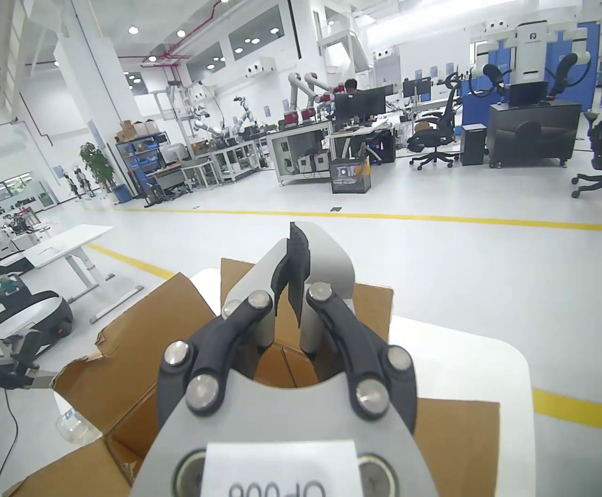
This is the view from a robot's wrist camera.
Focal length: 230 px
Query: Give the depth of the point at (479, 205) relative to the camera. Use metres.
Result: 1.971 metres
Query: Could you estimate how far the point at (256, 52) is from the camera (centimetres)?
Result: 615.7 centimetres
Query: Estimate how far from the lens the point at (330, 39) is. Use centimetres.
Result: 578.9 centimetres
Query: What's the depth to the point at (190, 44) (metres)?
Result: 6.547 metres
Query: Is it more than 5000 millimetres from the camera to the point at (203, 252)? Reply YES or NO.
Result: NO
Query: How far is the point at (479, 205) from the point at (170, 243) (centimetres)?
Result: 339.8 centimetres
